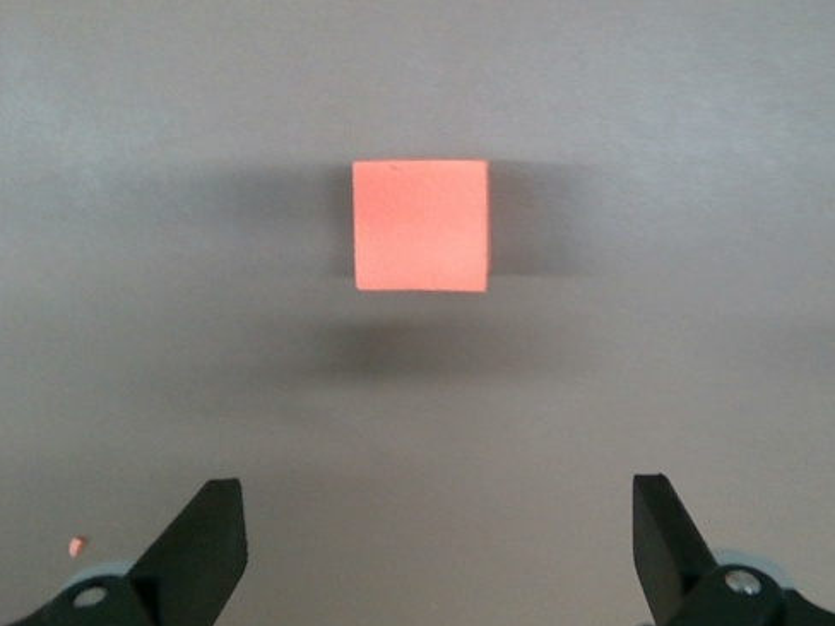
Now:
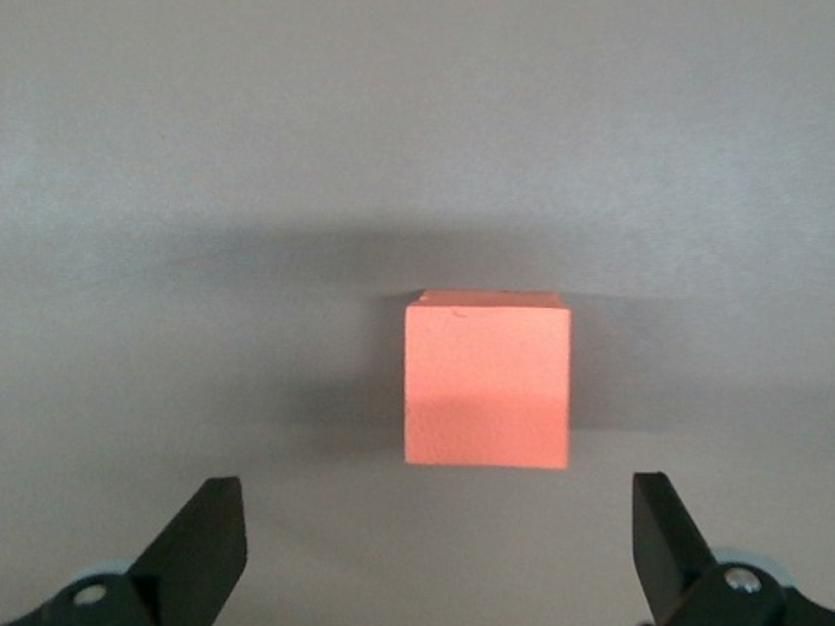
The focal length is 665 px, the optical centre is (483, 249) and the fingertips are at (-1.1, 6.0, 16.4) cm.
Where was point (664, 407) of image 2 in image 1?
[581, 257]
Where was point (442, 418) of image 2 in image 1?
[385, 252]
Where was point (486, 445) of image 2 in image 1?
[421, 273]
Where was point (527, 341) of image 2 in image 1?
[452, 188]
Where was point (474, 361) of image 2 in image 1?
[409, 205]
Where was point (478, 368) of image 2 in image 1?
[412, 210]
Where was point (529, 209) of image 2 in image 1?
[463, 88]
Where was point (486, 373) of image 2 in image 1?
[419, 215]
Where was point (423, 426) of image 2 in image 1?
[370, 259]
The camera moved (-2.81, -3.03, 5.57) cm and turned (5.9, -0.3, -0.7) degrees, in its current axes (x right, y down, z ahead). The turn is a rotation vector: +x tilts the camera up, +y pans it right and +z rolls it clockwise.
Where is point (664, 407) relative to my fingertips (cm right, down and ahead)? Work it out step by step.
In image 1: (581, 257)
Lens distortion: small
Without the rotation = (581, 257) rotated by (-5.9, 0.3, 0.7) degrees = (585, 327)
Disparity in y = 327 − 407 = -80 px
Pixels from centre = 327 − 249 = 78 px
Depth = (focal length × move down − pixels from centre × move ahead) / disparity = (665 × (-3.03) − 78 × 5.57) / (-80) = (-2014.95 − 434.46) / (-80) = -2449.41 / (-80) = 30.6 cm
Right of the camera = (x − centre x) × depth / focal length = (664 − 483) × 30.6 / 665 = 8.3 cm
Down from the camera = (y − centre y) × depth / focal length = (407 − 249) × 30.6 / 665 = 7.3 cm
Offset = (right, down, depth) − fingertips = (8.3, 7.3, 30.6) − (-1.1, 6.0, 16.4) = (9.4, 1.3, 14.2) cm
Between the fingers? no
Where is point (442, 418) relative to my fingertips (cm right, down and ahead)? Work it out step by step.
In image 1: (385, 252)
Lens distortion: small
Without the rotation = (385, 252) rotated by (-5.9, 0.3, 0.7) degrees = (388, 320)
Disparity in y = 320 − 418 = -98 px
Pixels from centre = 320 − 249 = 71 px
Depth = (focal length × move down − pixels from centre × move ahead) / disparity = (665 × (-3.03) − 71 × 5.57) / (-98) = (-2014.95 − 395.47) / (-98) = -2410.42 / (-98) = 24.6 cm
Right of the camera = (x − centre x) × depth / focal length = (442 − 483) × 24.6 / 665 = -1.5 cm
Down from the camera = (y − centre y) × depth / focal length = (418 − 249) × 24.6 / 665 = 6.3 cm
Offset = (right, down, depth) − fingertips = (-1.5, 6.3, 24.6) − (-1.1, 6.0, 16.4) = (-0.4, 0.3, 8.2) cm
Between the fingers? no
